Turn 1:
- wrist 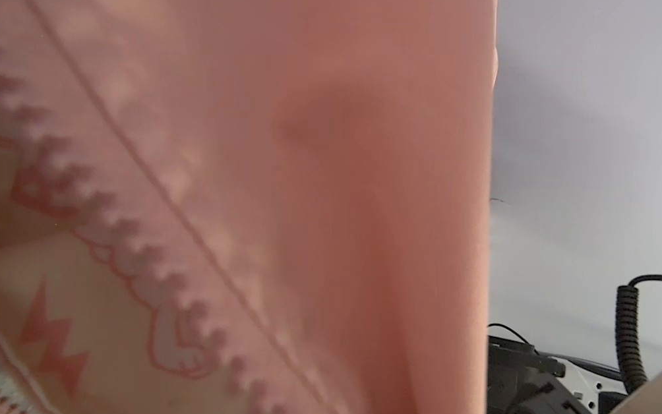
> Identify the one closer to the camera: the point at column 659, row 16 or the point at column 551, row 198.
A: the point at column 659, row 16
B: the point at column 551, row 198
A
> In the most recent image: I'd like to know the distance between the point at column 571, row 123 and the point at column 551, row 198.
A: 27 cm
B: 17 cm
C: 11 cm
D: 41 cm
C
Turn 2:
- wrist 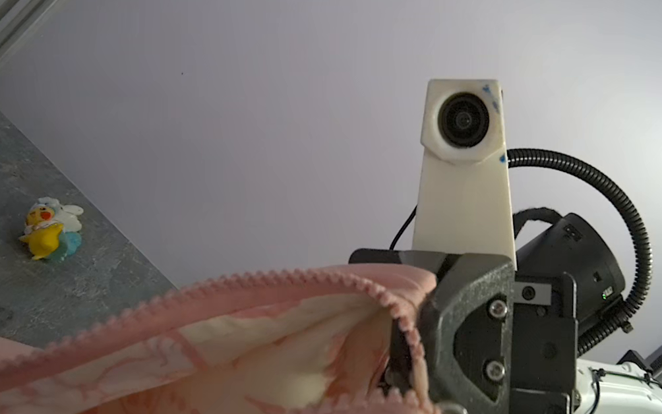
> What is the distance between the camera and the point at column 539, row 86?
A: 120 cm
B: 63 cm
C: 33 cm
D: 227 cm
B
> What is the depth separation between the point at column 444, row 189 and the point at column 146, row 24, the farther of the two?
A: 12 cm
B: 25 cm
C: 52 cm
C
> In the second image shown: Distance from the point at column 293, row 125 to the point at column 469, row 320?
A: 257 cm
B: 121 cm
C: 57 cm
C
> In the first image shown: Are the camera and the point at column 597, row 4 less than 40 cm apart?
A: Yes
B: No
B
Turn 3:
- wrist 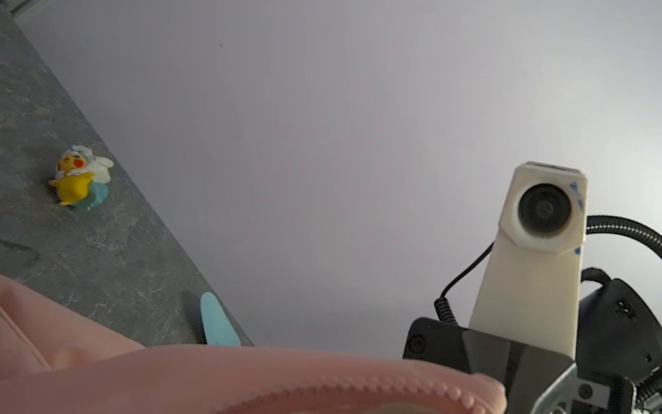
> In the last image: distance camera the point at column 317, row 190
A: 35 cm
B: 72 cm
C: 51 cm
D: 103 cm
B
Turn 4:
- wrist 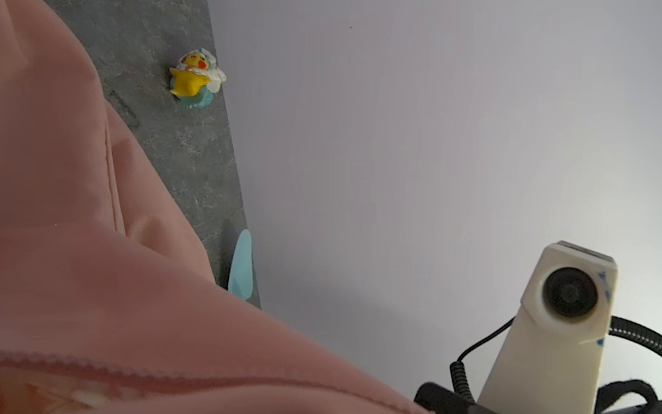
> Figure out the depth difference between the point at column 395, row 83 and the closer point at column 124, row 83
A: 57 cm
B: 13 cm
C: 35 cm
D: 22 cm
D
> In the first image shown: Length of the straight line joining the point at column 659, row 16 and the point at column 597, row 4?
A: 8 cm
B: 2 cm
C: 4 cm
A
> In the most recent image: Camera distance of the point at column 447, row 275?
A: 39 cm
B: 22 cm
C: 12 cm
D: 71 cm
D
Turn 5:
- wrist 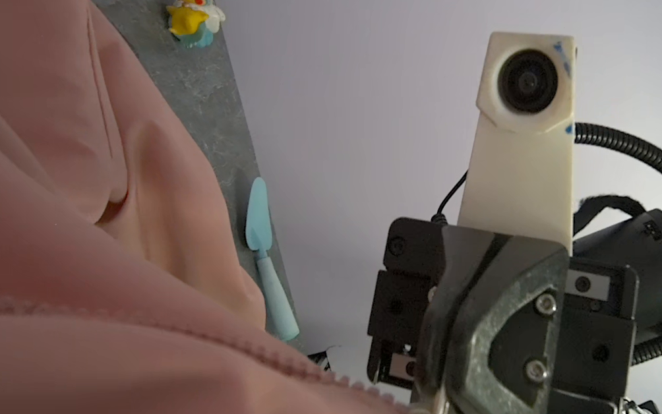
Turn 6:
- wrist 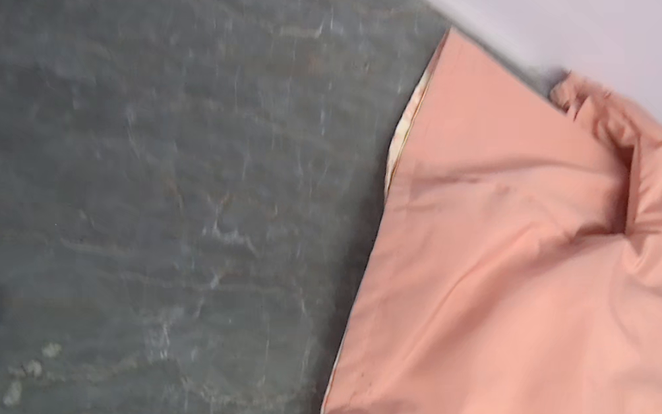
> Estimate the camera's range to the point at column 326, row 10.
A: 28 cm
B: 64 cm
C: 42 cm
C
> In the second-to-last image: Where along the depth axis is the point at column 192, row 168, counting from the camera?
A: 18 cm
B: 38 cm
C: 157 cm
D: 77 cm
B
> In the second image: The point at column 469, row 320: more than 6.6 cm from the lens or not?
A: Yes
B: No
A
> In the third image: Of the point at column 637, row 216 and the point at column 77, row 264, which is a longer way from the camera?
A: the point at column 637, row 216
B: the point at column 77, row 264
A
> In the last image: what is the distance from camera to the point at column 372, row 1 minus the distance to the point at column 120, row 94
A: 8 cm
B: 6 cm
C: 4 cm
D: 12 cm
D
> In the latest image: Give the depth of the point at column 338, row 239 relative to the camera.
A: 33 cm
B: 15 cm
A
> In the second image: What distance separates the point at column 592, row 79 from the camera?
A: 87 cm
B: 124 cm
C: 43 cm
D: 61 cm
D
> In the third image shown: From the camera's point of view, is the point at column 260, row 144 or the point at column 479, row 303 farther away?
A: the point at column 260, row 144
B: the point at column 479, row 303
A
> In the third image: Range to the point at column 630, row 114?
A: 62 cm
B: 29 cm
A
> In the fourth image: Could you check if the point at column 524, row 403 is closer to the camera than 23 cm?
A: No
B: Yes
B
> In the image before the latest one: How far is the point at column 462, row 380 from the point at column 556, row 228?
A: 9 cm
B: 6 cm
A
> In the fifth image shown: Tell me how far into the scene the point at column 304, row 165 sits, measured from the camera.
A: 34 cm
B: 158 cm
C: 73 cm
C
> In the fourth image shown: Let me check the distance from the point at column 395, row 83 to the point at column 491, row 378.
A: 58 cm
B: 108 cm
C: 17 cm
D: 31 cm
A
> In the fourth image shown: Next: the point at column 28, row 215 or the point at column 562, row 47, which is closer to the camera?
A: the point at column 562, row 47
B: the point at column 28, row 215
B
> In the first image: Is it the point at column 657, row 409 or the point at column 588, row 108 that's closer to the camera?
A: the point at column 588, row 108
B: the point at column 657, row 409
B
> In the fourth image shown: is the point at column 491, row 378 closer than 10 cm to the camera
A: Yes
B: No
B
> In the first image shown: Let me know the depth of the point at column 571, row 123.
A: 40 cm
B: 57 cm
B
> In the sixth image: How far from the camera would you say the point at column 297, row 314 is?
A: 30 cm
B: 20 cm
A
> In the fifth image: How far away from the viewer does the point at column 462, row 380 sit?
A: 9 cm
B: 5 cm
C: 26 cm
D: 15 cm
A
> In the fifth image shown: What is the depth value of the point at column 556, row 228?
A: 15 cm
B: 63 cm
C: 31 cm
A
